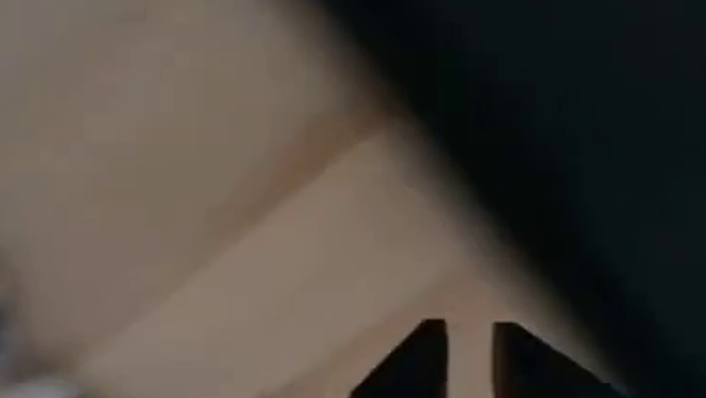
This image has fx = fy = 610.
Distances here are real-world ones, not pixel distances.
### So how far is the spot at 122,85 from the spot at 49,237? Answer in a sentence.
It comes to 5.5 cm.

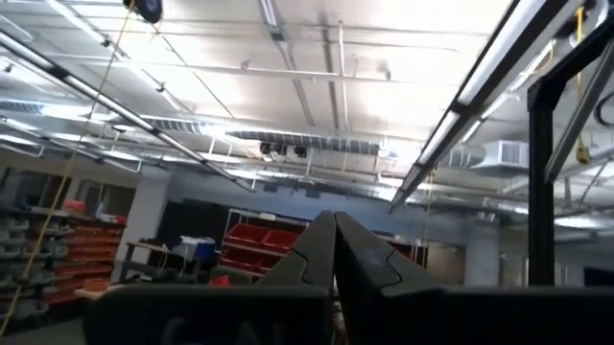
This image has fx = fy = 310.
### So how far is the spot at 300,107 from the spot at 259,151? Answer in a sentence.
It comes to 140.6 cm.

